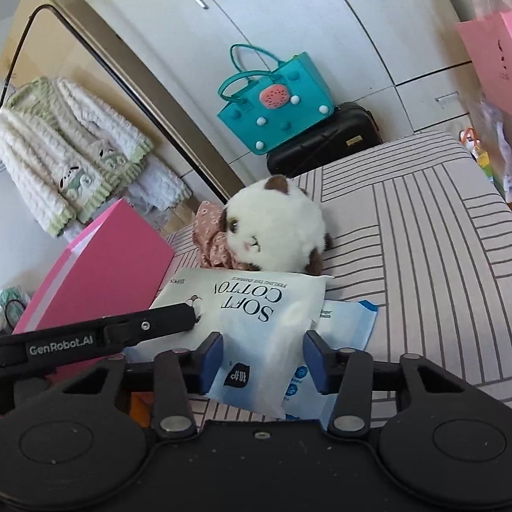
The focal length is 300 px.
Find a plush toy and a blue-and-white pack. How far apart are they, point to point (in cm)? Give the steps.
Plush toy: at (275, 228), depth ≈ 19.1 cm
Blue-and-white pack: at (344, 324), depth ≈ 16.4 cm
Difference across the image ≈ 7.1 cm
Depth difference = 19.1 - 16.4 = 2.7 cm
Straight-line distance = √(difference across the image² + depth difference²) = √(7.1² + 2.7²) = 7.6 cm
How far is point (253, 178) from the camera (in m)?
1.144
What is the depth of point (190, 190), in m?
1.360
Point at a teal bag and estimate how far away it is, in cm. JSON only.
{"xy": [279, 104], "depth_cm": 72.7}
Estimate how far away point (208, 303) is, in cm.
18.1
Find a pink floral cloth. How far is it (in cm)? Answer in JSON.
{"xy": [216, 255], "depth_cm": 23.4}
